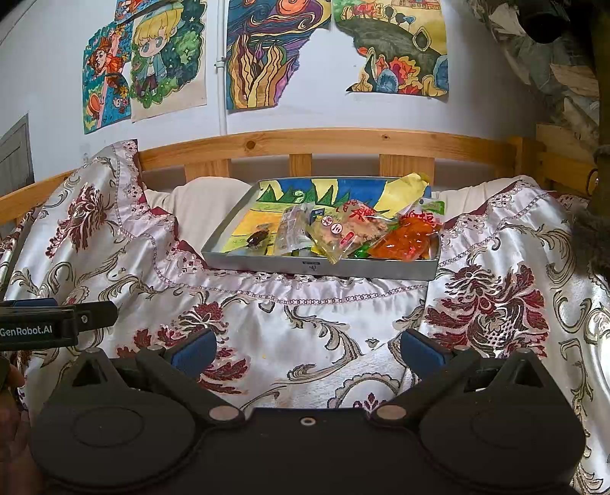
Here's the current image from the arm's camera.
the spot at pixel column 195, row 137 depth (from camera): 64 centimetres
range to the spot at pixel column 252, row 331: 30 centimetres
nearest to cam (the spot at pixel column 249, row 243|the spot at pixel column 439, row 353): the spot at pixel column 439, row 353
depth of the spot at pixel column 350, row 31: 48 centimetres
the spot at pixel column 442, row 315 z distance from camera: 26 centimetres
